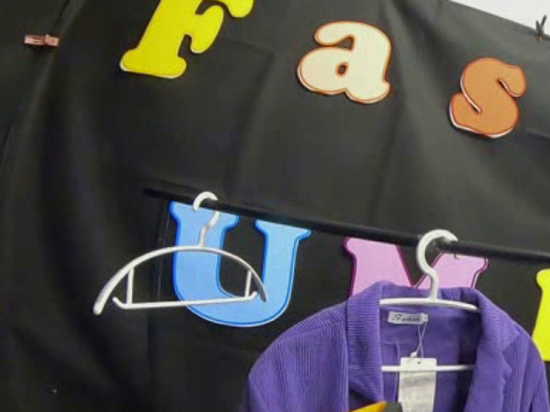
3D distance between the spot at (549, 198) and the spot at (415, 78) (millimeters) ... 510
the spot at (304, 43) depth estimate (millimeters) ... 1104
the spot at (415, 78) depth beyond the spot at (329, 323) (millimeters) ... 591
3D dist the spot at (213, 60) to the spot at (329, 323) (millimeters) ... 851
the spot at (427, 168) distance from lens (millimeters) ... 1053
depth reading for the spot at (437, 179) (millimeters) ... 1050
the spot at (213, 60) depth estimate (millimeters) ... 1106
